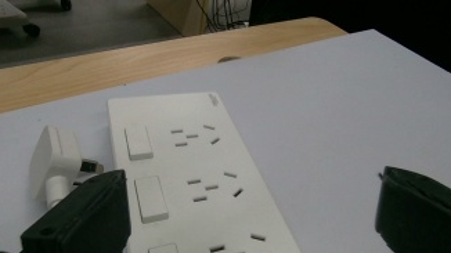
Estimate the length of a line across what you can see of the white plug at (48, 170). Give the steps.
True size: about 3.8 cm
Endpoints: (29, 189), (77, 145)
Size in the image = sqrt((77 - 29)^2 + (189 - 145)^2) = 65 px
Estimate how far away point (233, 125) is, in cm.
21.7
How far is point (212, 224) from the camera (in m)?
0.160
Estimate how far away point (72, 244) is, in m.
0.064
